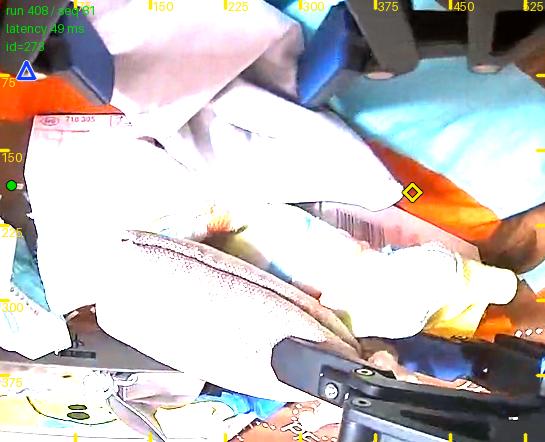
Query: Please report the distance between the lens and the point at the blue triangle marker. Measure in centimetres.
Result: about 8.4 centimetres
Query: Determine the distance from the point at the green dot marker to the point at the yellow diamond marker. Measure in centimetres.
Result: about 18.8 centimetres
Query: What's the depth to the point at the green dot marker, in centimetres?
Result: about 20.8 centimetres
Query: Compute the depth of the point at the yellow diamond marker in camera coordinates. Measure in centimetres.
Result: about 22.0 centimetres
